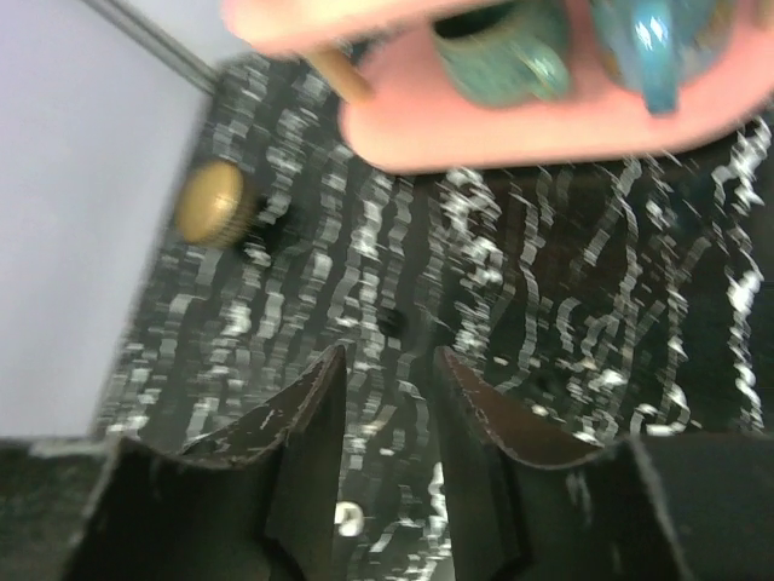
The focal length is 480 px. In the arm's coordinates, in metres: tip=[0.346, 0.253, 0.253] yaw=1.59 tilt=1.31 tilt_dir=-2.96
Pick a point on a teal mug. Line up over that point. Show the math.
Teal mug: pixel (503, 51)
Going straight down, the gripper lands at: (571, 431)
Error right in the picture ≈ 0.018 m, after correcting for the viewing angle (in raw pixels, the point is left of the landing spot)
Error up in the picture ≈ 0.256 m
Picture right, in the arm's axes = (cos(yaw), sin(yaw)) = (cos(1.59), sin(1.59)) = (-0.019, 1.000)
Picture up, in the arm's axes = (-sin(yaw), cos(yaw)) = (-1.000, -0.019)
Move = error right × picture right + error up × picture up = 0.018 × (-0.019, 1.000) + 0.256 × (-1.000, -0.019) = (-0.256, 0.013) m
Goal = tip + move = (0.346, 0.253) + (-0.256, 0.013) = (0.090, 0.266) m
Length of the move = √((-0.256)² + 0.013²) = 0.256 m
Already lined up (within 0.02 m)? 0.256 ≥ 0.02, so no
